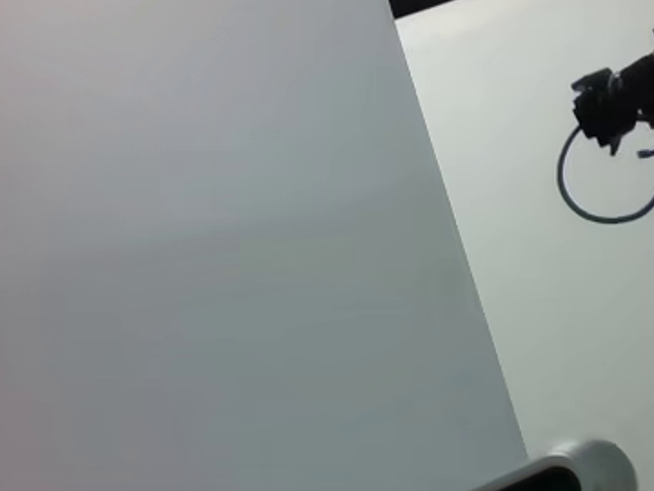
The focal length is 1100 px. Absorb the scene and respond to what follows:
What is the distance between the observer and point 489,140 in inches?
124.84

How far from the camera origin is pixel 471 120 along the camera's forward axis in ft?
10.521

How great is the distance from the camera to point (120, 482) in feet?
2.842

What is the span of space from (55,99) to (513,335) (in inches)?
84.45

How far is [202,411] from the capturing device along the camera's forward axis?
0.873 m

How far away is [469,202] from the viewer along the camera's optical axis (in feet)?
10.210

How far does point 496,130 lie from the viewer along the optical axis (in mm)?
3180

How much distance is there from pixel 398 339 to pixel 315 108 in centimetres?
20.7

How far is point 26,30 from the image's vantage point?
3.203 feet

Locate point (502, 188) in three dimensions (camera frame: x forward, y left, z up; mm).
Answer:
(3106, -491, 160)

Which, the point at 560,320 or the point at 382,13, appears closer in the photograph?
the point at 382,13

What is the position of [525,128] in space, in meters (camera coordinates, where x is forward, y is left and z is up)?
(3.163, -0.565, 0.333)

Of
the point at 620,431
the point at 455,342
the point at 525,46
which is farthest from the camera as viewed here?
the point at 525,46

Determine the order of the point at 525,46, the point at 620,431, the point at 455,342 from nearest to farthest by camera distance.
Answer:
the point at 455,342 < the point at 620,431 < the point at 525,46

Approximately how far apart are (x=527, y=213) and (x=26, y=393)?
2.319 metres

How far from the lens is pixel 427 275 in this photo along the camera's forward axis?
87.8cm

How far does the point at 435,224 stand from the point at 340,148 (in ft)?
0.335

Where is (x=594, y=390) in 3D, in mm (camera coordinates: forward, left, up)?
(2835, -691, -373)

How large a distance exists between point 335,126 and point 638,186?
2.318 metres

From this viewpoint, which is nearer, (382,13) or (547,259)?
(382,13)

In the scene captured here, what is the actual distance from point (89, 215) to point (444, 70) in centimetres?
247.5

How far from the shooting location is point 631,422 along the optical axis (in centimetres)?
278.2

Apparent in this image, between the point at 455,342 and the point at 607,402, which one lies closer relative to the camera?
the point at 455,342
